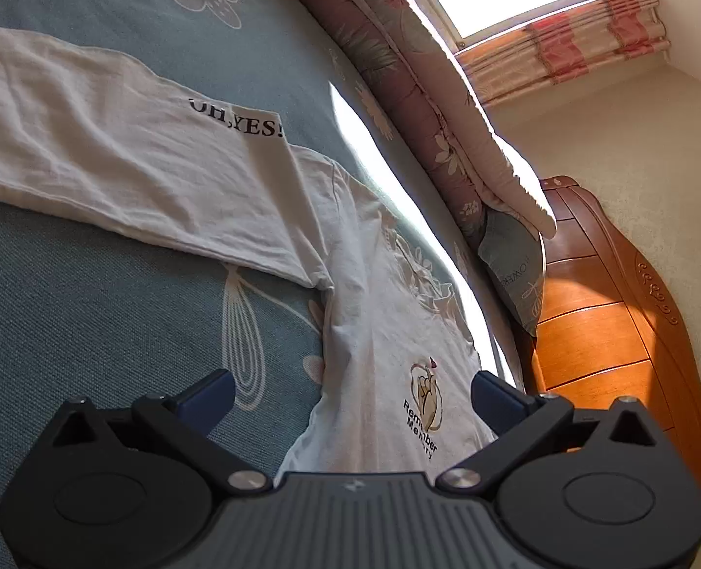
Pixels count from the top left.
Question: What is the Euclidean distance between the spot at (244,407) and the spot at (414,73)?
[A] 2950 mm
[B] 869 mm
[C] 1601 mm
[D] 472 mm
Answer: [B] 869 mm

Question: Okay, the spot at (512,287) versus the spot at (78,228): which one's closer to the camera?
[A] the spot at (78,228)
[B] the spot at (512,287)
Answer: [A] the spot at (78,228)

Question: What's the z-distance of the spot at (206,78) from the camera?
[A] 158 mm
[B] 100 mm
[C] 393 mm
[D] 249 mm
Answer: [D] 249 mm

Question: Checking: how far is the spot at (244,407) from my camera right now?
[A] 563 mm
[B] 177 mm
[C] 316 mm
[D] 1003 mm
Answer: [B] 177 mm

